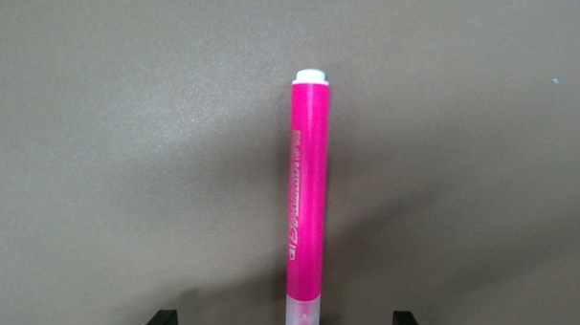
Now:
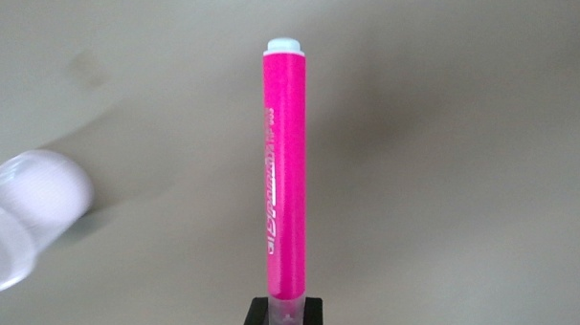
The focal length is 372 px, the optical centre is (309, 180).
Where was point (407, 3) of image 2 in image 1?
[183, 299]
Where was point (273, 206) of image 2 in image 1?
moved
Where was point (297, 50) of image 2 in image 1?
moved
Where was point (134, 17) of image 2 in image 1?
out of view
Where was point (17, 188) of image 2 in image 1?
out of view
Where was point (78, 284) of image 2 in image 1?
out of view
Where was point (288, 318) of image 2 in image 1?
moved
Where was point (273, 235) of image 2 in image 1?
moved
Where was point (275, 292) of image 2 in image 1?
moved
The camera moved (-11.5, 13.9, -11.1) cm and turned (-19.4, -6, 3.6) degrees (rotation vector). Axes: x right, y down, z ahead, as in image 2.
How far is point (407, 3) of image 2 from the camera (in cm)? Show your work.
Match in image 1: (183, 299)
Lens distortion: small
Corrected for the turn = (183, 299) rotated by (19.4, 6, -3.6) degrees = (234, 174)
Parallax in x = 234 - 407 = -173 px
Pixels from centre = 234 - 309 = -75 px
Depth = (focal length * move right - pixels from centre * move ahead) / parallax = (372 * (-11.5) - (-75) * (-11.1)) / (-173) = (-4278 - 832.5) / (-173) = -5110.5 / (-173) = 29.5 cm
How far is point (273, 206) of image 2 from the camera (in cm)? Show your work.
Match in image 1: it moved, so can't triangulate
Depth: about 13.1 cm
